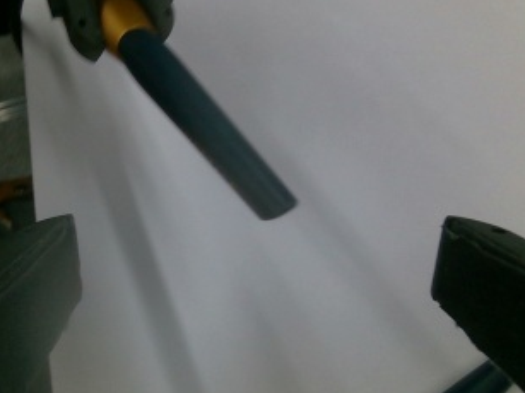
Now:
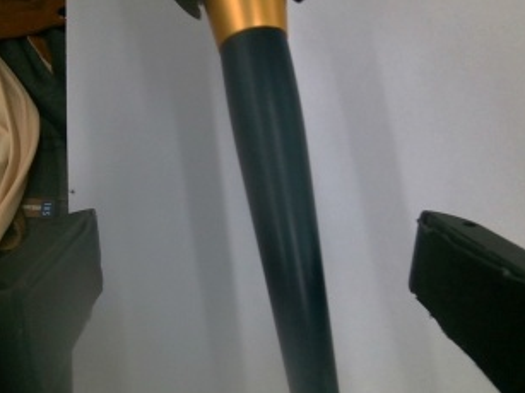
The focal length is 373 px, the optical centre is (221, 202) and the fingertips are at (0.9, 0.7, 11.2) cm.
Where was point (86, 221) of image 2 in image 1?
[62, 227]
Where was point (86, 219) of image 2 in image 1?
[62, 225]
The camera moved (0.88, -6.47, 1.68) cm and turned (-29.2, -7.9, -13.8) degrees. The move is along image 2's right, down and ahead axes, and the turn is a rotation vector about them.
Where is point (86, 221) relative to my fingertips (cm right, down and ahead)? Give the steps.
Match in image 1: (62, 227)
Lens distortion: small
With the camera's turn undone = (62, 227) rotated by (29.2, 7.9, 13.8) degrees = (127, -7)
Disparity in y = -7 - 221 = -228 px
Pixels from centre = -7 - 202 = -209 px
Depth = (focal length * move down - pixels from centre * move ahead) / disparity = (373 * (-6.47) - (-209) * 1.68) / (-228) = (-2413.31 - (-351.12)) / (-228) = -2062.19 / (-228) = 9.0 cm
Right of the camera = (x - centre x) * depth / focal length = (86 - 221) * 9.0 / 373 = -3.3 cm
Down from the camera = (y - centre y) * depth / focal length = (221 - 202) * 9.0 / 373 = 0.5 cm
Offset = (right, down, depth) - fingertips = (-3.3, 0.5, 9.0) - (0.9, 0.7, 11.2) = (-4.2, -0.2, -2.2) cm
Would the fingertips close on that exact spot? maybe
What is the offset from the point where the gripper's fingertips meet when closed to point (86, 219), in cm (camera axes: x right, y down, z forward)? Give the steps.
Match in image 1: (62, 225)
Lens distortion: small
With the camera's turn undone = (62, 225) rotated by (29.2, 7.9, 13.8) degrees = (127, -10)
Disparity in y = -10 - 219 = -229 px
Pixels from centre = -10 - 202 = -212 px
Depth = (focal length * move down - pixels from centre * move ahead) / disparity = (373 * (-6.47) - (-212) * 1.68) / (-229) = (-2413.31 - (-356.16)) / (-229) = -2057.15 / (-229) = 9.0 cm
Right of the camera = (x - centre x) * depth / focal length = (86 - 221) * 9.0 / 373 = -3.3 cm
Down from the camera = (y - centre y) * depth / focal length = (219 - 202) * 9.0 / 373 = 0.4 cm
Offset = (right, down, depth) - fingertips = (-3.3, 0.4, 9.0) - (0.9, 0.7, 11.2) = (-4.2, -0.3, -2.2) cm
Would the fingertips close on that exact spot? maybe
